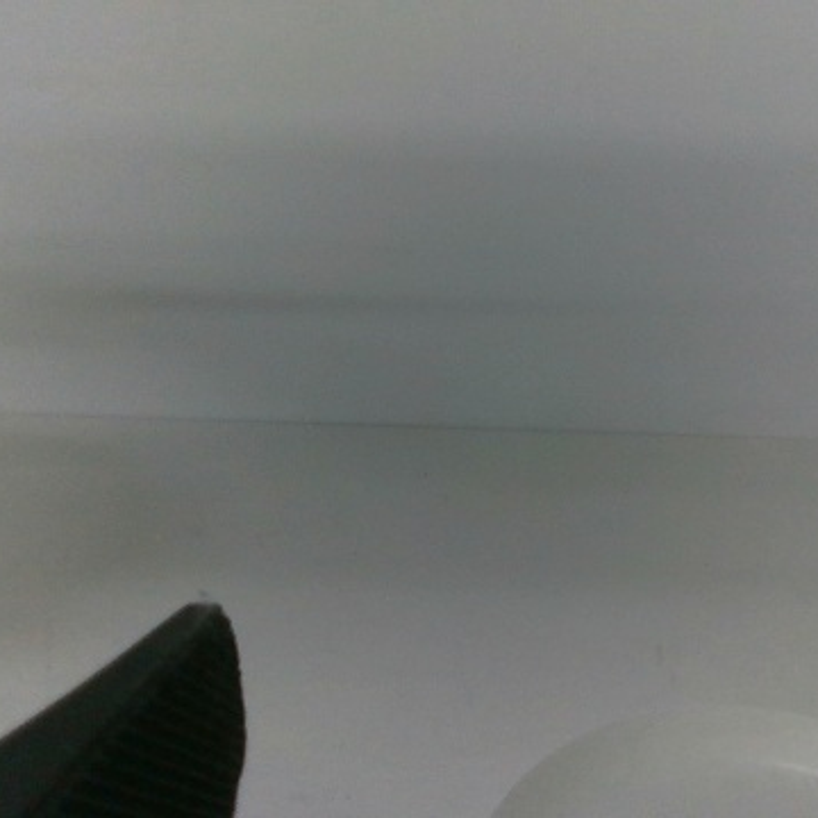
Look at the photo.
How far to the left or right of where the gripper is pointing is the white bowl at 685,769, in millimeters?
right 58

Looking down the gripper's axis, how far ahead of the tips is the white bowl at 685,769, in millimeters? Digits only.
203

